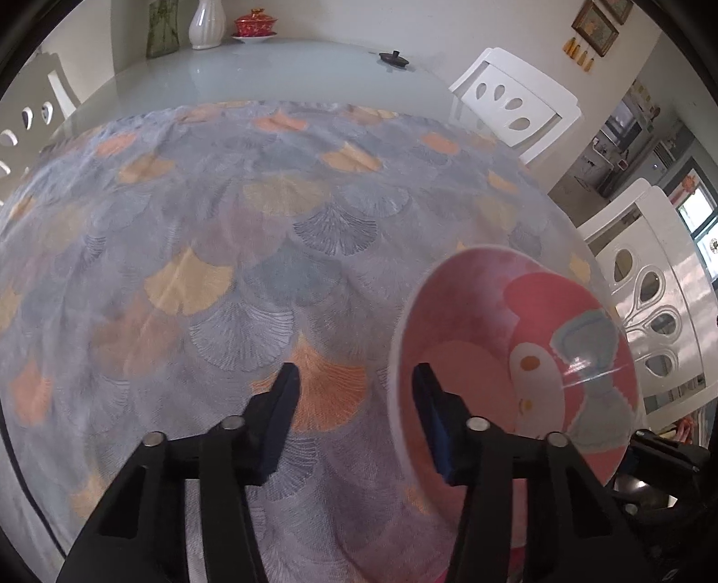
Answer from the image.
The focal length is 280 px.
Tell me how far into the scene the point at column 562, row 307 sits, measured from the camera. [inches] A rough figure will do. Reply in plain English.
In camera coordinates, the point at column 562, row 307 has a depth of 5 in.
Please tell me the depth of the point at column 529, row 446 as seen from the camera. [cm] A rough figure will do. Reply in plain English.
From the viewpoint of this photo, the point at column 529, row 446 is 6 cm away.
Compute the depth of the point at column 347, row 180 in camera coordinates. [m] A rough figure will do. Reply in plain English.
The camera sees the point at column 347, row 180 at a depth of 0.21 m.
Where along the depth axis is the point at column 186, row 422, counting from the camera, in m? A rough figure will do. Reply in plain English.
Looking through the camera, the point at column 186, row 422 is about 0.10 m away.
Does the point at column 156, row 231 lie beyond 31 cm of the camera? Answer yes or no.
No
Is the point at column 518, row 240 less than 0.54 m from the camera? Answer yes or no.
Yes
